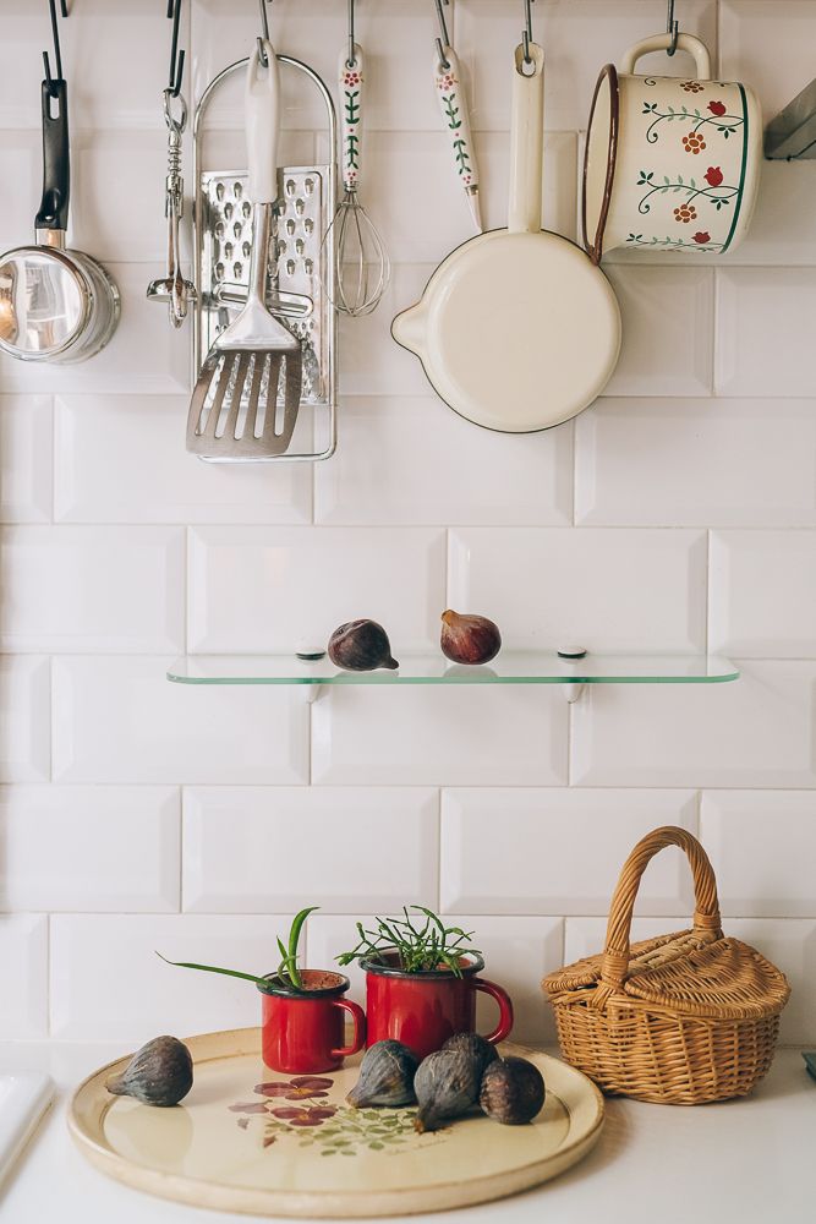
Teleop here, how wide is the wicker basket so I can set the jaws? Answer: It measures about 0.19 meters.
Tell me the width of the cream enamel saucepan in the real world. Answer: Around 0.16 meters, I'd say.
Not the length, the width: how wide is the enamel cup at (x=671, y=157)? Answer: I'd say 0.13 meters.
